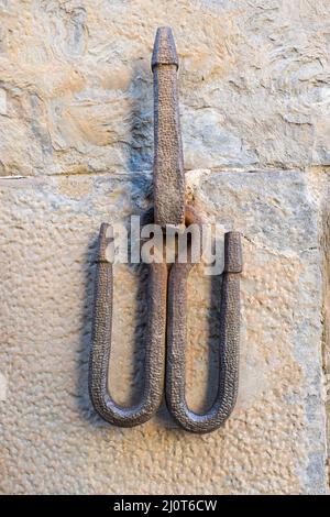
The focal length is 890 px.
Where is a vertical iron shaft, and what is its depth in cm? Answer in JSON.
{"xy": [167, 133], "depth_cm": 96.1}
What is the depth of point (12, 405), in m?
0.973
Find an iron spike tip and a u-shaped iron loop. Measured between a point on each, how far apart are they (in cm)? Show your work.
Iron spike tip: at (164, 48), depth ≈ 97.6 cm
U-shaped iron loop: at (105, 344), depth ≈ 94.9 cm
Offset across the image ≈ 32.8 cm
Depth offset = 97.6 - 94.9 = 2.7 cm
Distance = √(offset across the image² + depth offset²) = √(32.8² + 2.7²) = 32.9 cm
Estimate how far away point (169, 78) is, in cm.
97.3
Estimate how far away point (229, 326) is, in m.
0.948
